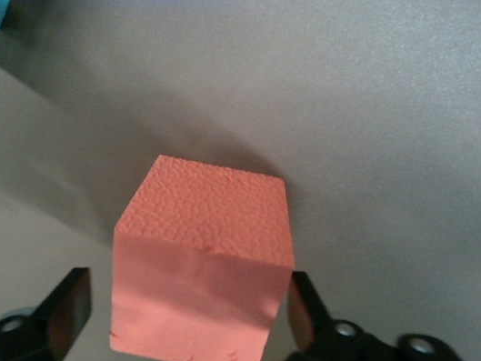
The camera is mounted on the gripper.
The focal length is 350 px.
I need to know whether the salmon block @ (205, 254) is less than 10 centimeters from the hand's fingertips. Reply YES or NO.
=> YES.
